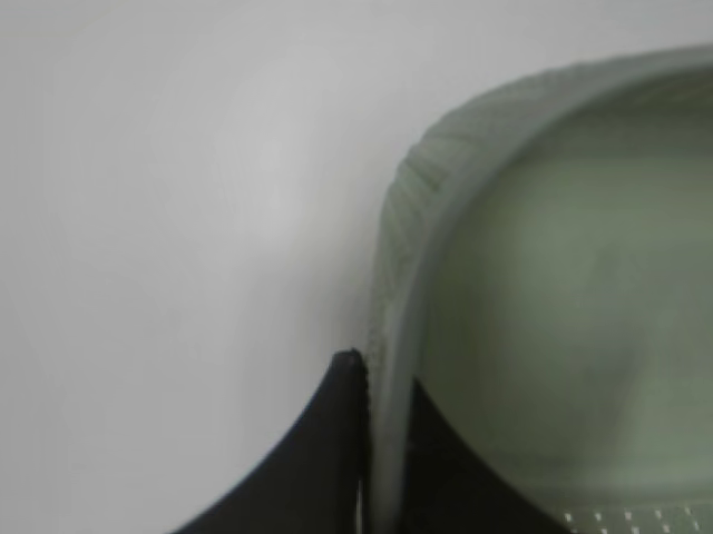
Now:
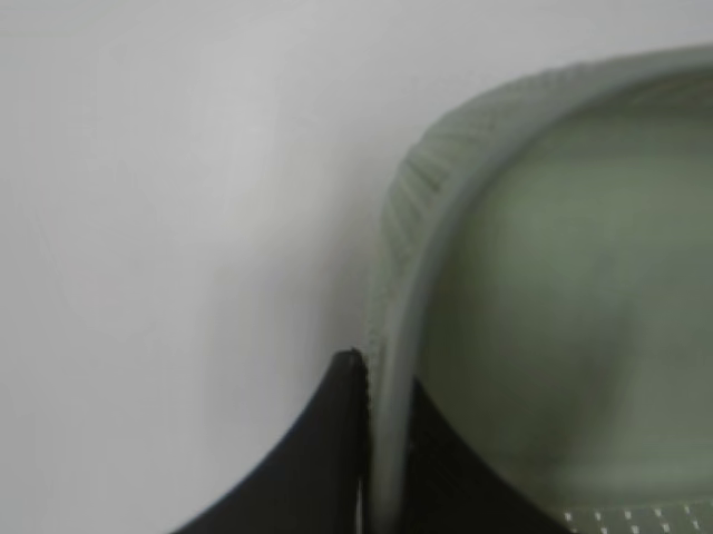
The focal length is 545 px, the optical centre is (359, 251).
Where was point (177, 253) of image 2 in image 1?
[219, 311]
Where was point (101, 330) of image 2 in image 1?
[154, 378]
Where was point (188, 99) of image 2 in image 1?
[231, 185]
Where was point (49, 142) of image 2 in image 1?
[116, 221]
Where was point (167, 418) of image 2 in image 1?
[207, 455]
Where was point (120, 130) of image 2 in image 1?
[175, 210]
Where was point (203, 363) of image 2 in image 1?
[239, 406]
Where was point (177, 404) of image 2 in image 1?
[216, 442]
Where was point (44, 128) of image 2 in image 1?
[112, 209]
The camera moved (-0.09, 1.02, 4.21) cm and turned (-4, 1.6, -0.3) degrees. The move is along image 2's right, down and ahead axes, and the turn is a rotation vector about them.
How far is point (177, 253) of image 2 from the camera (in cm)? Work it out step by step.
Same point in image 1: (219, 311)
Lens distortion: small
Corrected for the turn = (219, 311) rotated by (4, -1.6, 0.3) degrees = (203, 272)
Shift in x = 203 - 177 = 26 px
Pixels from centre = 203 - 359 = -156 px
Depth = (focal length * move right - pixels from centre * move ahead) / shift = (545 * (-0.09) - (-156) * 4.21) / 26 = (-49.05 - (-656.76)) / 26 = 607.71 / 26 = 23.4 cm
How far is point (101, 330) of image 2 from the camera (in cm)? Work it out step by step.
Same point in image 1: (154, 378)
Lens distortion: small
Corrected for the turn = (154, 378) rotated by (4, -1.6, 0.3) degrees = (139, 339)
Shift in x = 139 - 101 = 38 px
Pixels from centre = 139 - 359 = -220 px
Depth = (focal length * move right - pixels from centre * move ahead) / shift = (545 * (-0.09) - (-220) * 4.21) / 38 = (-49.05 - (-926.2)) / 38 = 877.15 / 38 = 23.1 cm
